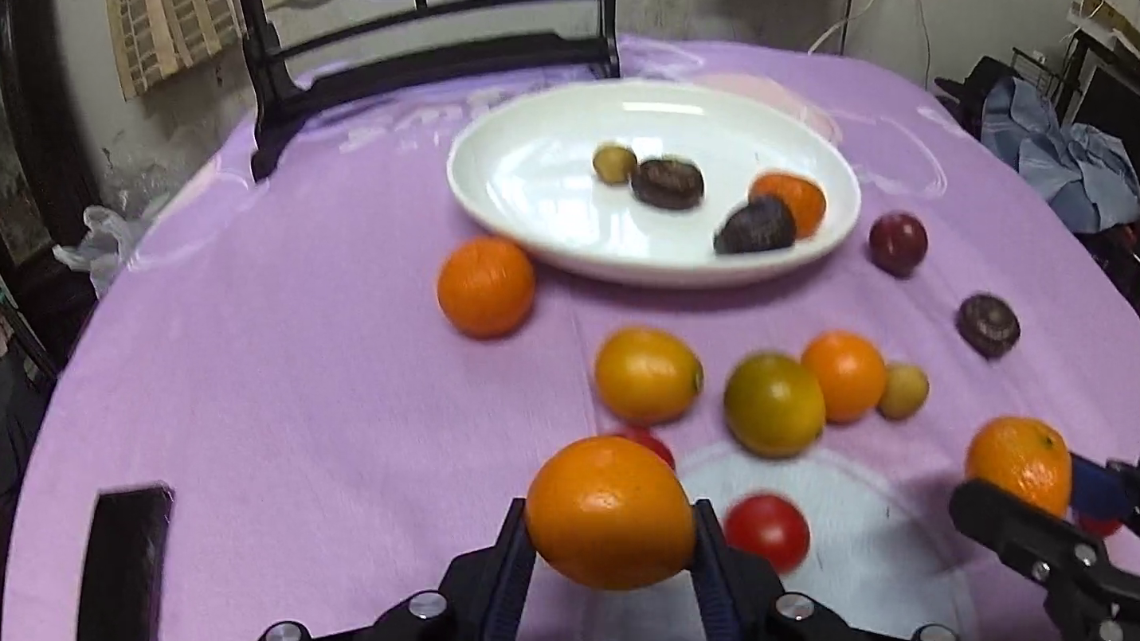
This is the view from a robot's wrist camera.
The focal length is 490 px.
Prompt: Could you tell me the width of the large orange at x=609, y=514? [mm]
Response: 35 millimetres

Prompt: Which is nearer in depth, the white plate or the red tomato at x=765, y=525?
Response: The red tomato

